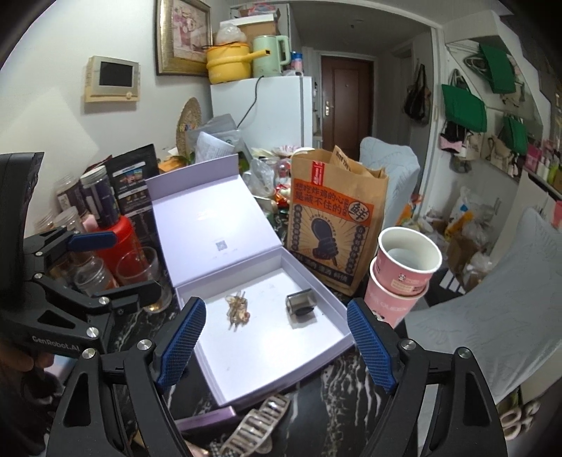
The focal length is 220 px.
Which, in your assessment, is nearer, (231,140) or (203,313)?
(203,313)

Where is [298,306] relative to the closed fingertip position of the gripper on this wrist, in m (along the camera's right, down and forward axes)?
(0.034, 0.070, 0.207)

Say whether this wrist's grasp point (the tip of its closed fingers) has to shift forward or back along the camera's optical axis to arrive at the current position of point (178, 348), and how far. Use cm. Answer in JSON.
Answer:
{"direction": "back", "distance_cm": 4.9}

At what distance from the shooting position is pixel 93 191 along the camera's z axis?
0.952 feet

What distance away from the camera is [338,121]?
129.88 inches

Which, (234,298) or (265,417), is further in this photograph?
(234,298)

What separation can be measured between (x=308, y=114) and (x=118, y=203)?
2.983 ft

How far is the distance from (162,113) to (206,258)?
28.50 inches

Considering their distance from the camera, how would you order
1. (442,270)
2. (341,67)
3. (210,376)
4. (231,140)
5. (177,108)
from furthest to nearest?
(341,67) > (442,270) > (177,108) > (231,140) > (210,376)

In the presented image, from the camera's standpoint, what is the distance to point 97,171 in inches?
11.18

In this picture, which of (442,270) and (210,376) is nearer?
(210,376)

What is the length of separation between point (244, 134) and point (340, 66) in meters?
3.185

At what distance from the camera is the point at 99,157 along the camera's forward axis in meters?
0.445

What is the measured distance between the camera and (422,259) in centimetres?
24.1

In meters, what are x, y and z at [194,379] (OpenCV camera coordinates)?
(-0.127, 0.216, 0.267)

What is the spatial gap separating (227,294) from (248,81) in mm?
979

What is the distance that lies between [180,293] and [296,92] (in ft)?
3.222

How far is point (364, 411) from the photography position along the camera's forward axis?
215 mm

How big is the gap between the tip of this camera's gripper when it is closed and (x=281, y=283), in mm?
299

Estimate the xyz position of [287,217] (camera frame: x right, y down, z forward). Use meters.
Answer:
(0.031, -0.065, 0.618)

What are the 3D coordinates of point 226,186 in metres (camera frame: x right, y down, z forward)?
(-0.118, -0.126, 0.490)

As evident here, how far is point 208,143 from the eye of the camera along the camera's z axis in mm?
595

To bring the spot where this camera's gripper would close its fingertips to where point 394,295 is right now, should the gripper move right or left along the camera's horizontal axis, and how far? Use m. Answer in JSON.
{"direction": "right", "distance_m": 0.140}

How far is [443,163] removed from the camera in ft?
4.633

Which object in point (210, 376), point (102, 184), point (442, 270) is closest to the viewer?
point (210, 376)

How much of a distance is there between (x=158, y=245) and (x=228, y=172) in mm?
255

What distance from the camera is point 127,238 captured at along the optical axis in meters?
0.363
